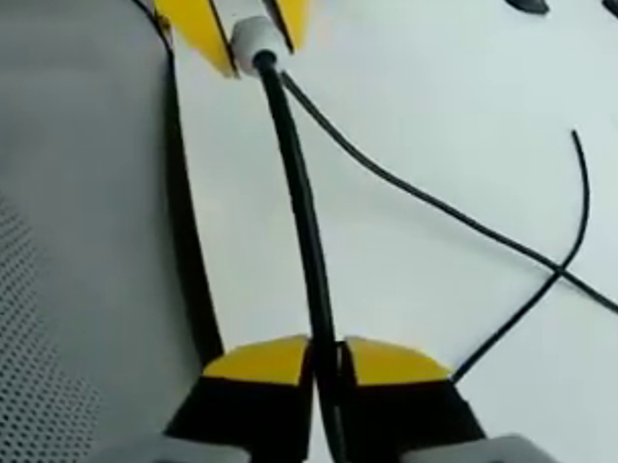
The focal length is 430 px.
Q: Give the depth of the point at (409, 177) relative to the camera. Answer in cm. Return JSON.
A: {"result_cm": 35.9}
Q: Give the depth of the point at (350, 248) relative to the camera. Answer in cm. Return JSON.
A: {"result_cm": 31.4}
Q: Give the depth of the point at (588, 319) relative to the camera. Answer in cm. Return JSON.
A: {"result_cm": 31.3}
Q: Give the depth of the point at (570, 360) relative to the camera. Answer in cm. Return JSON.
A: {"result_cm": 29.0}
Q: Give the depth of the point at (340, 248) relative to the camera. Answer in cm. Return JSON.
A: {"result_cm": 31.2}
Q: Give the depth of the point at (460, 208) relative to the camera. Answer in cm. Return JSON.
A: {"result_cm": 35.2}
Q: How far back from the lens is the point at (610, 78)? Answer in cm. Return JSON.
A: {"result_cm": 56.0}
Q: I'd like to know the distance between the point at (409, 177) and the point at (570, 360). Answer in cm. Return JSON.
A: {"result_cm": 21.0}
